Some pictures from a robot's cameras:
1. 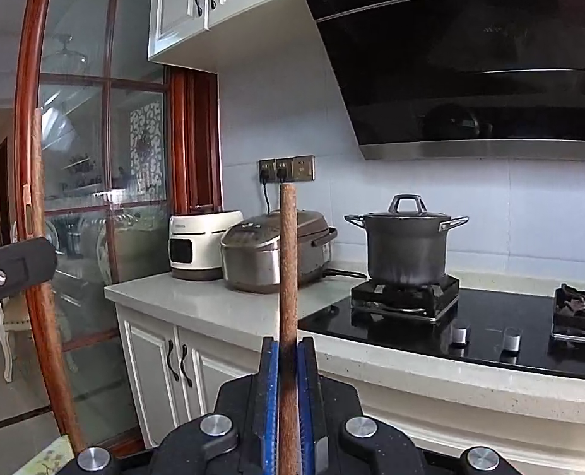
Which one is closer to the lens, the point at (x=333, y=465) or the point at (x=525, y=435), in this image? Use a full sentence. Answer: Of the point at (x=333, y=465) and the point at (x=525, y=435), the shallower in depth is the point at (x=333, y=465).
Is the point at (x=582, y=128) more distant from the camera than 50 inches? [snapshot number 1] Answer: no
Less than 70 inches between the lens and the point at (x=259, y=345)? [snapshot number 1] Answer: yes
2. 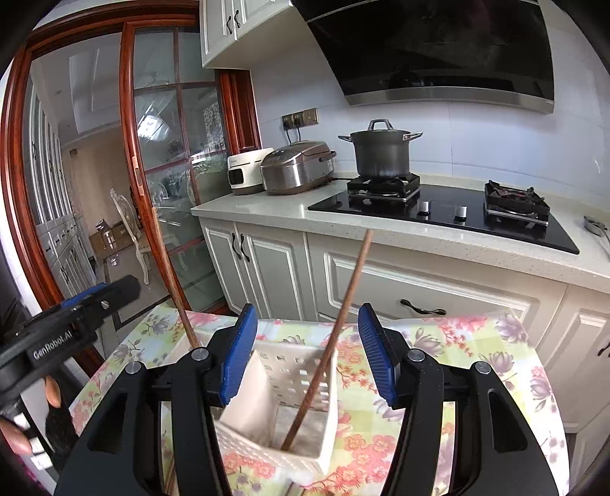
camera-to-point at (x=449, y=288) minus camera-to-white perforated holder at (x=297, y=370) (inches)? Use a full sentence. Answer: From the camera, the point at (x=449, y=288) is more distant than the white perforated holder at (x=297, y=370) by 11.6 inches.
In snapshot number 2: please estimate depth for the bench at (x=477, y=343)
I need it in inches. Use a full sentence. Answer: By my estimate, the bench at (x=477, y=343) is 11.3 inches from the camera.
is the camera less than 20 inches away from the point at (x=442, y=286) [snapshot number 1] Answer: no
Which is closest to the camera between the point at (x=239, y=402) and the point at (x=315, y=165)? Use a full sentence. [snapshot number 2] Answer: Between the point at (x=239, y=402) and the point at (x=315, y=165), the lens is nearest to the point at (x=239, y=402).
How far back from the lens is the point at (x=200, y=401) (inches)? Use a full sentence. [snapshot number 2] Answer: Seen from the camera, the point at (x=200, y=401) lies at a depth of 2.3 inches.
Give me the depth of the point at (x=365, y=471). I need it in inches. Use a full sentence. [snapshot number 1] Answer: From where the picture was taken, the point at (x=365, y=471) is about 2.7 inches away.
